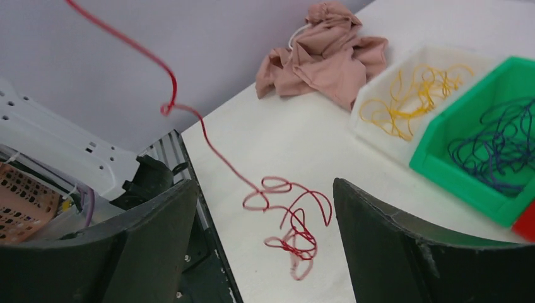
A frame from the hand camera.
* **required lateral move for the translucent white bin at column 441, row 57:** right
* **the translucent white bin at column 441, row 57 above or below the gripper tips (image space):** above
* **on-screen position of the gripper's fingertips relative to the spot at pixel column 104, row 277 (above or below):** above
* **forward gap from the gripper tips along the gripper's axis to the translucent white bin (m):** 0.29
